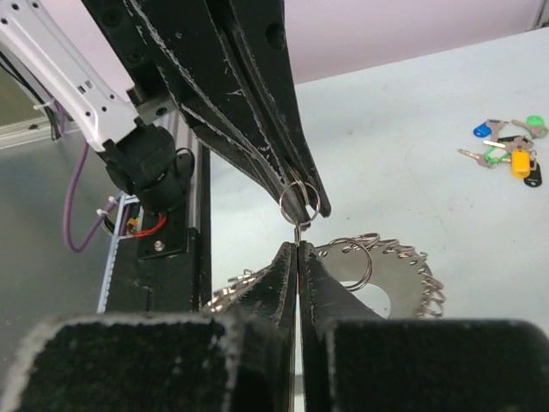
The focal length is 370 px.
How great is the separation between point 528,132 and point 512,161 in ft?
0.253

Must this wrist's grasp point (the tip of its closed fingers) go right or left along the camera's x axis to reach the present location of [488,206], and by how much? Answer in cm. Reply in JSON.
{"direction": "right", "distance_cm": 27.3}

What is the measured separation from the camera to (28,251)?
59.4 cm

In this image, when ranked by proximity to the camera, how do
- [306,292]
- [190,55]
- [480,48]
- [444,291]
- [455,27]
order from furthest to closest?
[455,27]
[480,48]
[444,291]
[190,55]
[306,292]

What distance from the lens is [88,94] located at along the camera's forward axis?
435 millimetres

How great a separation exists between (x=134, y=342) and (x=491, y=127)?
630 mm

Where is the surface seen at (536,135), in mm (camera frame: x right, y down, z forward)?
(388, -105, 516)

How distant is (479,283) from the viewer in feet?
1.343

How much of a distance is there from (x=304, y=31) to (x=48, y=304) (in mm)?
627

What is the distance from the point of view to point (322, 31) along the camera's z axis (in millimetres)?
714

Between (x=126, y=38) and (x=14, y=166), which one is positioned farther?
(x=14, y=166)

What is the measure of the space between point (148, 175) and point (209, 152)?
0.589 feet

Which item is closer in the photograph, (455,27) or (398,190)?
(398,190)

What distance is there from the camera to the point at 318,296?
3.47 inches

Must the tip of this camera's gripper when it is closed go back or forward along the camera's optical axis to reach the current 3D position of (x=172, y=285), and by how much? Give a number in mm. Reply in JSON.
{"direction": "forward", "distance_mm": 343}

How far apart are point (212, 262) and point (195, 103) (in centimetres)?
36.9

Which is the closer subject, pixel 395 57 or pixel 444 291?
pixel 444 291

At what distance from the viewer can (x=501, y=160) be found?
503 millimetres

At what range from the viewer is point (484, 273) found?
41.5 centimetres

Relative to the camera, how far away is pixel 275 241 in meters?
0.507

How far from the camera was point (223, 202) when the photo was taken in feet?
1.876

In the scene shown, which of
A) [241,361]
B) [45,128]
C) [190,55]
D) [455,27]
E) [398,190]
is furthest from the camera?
[45,128]

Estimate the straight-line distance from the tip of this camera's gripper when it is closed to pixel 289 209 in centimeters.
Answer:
2.0

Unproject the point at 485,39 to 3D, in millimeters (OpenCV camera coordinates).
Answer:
(451, -356, 752)

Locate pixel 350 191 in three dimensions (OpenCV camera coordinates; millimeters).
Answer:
(111, -20, 531)

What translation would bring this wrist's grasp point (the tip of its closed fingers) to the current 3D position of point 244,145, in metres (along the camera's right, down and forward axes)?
(-0.023, -0.044, 0.011)

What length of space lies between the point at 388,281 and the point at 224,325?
0.522ft
